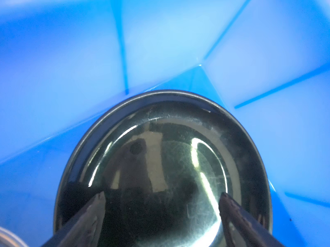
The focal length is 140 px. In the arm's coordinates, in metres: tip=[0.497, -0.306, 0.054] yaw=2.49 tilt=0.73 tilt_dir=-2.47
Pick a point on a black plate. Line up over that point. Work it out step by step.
Black plate: at (168, 149)
Going straight down, the gripper lands at: (160, 197)
Gap right in the image ≈ 0.007 m
Gap up in the image ≈ 0.032 m
Image right, in the arm's axes = (cos(yaw), sin(yaw)) = (cos(2.49), sin(2.49)) = (-0.795, 0.606)
Image up, in the arm's axes = (-sin(yaw), cos(yaw)) = (-0.606, -0.795)
Move = gap right × image right + gap up × image up = 0.007 × (-0.795, 0.606) + 0.032 × (-0.606, -0.795) = (-0.025, -0.021) m
Target = tip + move = (0.497, -0.306) + (-0.025, -0.021) = (0.472, -0.327) m
Length of the move = √((-0.025)² + (-0.021)²) = 0.033 m
Lined up to begin with (within 0.02 m)? 0.033 ≥ 0.02, so no
